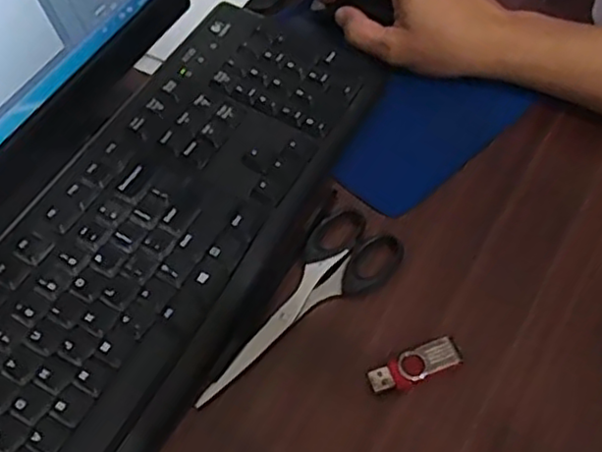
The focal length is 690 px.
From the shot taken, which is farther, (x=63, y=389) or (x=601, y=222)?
(x=601, y=222)

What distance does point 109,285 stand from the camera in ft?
1.36

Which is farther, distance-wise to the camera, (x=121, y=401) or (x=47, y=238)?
(x=47, y=238)

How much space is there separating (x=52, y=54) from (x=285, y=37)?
0.18m

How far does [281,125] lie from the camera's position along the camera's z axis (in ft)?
1.57

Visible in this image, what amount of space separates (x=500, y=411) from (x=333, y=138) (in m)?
0.21

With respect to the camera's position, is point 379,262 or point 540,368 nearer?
point 540,368

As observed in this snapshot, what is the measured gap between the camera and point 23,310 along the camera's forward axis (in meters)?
0.41

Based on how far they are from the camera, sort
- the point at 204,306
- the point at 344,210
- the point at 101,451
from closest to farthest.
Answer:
the point at 101,451
the point at 204,306
the point at 344,210

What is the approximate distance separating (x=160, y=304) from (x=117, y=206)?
0.07 metres

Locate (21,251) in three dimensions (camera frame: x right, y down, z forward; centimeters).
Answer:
(-17.0, 1.5, 43.0)

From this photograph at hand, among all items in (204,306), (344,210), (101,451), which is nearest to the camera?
(101,451)

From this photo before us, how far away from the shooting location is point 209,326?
1.334 feet

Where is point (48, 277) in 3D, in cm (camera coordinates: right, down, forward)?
(-14.9, 3.1, 41.8)

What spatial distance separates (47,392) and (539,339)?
27.9 centimetres

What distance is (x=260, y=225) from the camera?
0.44 metres

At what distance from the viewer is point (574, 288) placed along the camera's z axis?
0.41m

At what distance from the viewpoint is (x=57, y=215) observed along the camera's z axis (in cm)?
44.3

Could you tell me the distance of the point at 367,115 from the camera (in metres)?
0.49

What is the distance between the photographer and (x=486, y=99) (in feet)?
1.64

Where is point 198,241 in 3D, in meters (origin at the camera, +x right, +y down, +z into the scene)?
(-0.063, 0.009, 0.429)

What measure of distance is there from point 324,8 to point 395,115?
0.12 meters

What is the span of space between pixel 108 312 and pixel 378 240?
0.556 feet
